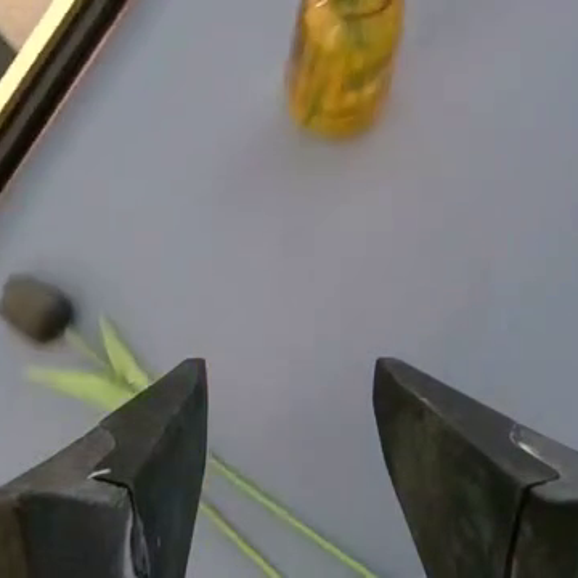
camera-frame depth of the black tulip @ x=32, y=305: 31.7 centimetres.
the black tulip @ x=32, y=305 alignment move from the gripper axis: Left 13.9 centimetres, down 6.0 centimetres.
